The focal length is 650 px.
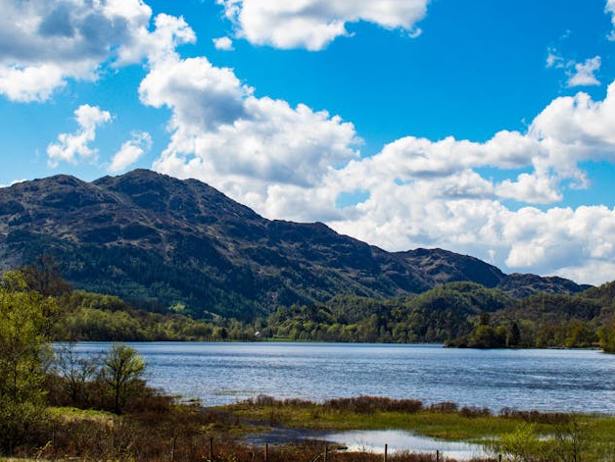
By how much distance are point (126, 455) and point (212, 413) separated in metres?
36.6

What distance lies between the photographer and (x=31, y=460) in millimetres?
26164

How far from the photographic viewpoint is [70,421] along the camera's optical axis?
171 ft

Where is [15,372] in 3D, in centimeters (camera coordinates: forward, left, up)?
(4190, 1885, -907)

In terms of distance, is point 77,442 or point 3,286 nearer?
point 77,442

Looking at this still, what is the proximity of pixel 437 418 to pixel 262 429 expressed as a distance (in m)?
20.0

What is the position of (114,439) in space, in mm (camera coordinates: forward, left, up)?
(45328, 13407, -14400)

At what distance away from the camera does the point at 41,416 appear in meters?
42.7

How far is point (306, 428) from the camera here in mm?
65912

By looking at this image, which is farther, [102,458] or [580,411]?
[580,411]

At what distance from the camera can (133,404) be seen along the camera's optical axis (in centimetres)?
7182

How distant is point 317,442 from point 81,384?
31.5m

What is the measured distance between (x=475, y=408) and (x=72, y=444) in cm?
5087

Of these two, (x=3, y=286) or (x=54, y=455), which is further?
(x=3, y=286)

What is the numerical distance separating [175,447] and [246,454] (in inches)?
197

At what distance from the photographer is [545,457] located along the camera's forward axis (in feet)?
136

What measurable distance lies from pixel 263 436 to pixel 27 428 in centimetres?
2383

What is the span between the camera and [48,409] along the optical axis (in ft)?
176

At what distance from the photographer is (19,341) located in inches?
1787

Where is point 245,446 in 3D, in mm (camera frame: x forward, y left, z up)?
(49911, 4751, -16279)

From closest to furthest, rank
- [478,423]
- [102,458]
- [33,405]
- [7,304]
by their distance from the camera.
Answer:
[102,458]
[33,405]
[7,304]
[478,423]

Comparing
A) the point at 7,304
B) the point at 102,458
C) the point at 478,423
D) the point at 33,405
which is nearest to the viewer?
the point at 102,458

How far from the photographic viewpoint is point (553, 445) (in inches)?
1688
